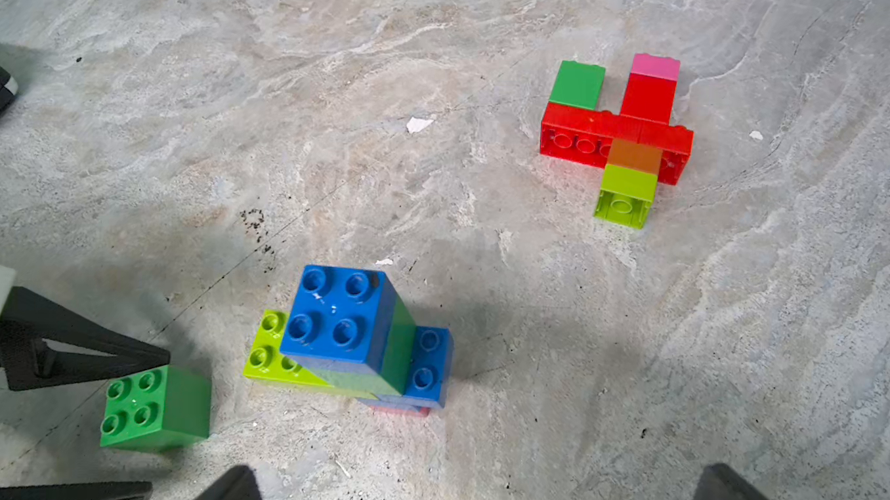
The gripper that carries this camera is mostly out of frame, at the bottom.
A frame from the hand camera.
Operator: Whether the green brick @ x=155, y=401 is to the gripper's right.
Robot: Nope.
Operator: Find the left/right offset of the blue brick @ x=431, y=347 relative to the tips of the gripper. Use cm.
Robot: left by 1.8
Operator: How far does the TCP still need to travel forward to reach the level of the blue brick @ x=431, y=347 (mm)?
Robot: 103
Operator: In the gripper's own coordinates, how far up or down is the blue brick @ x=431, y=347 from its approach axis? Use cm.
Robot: down by 4.9
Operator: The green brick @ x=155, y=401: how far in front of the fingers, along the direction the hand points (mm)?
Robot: 111
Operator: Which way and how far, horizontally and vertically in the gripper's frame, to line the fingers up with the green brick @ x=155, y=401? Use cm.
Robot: left by 16.8 / down by 9.0
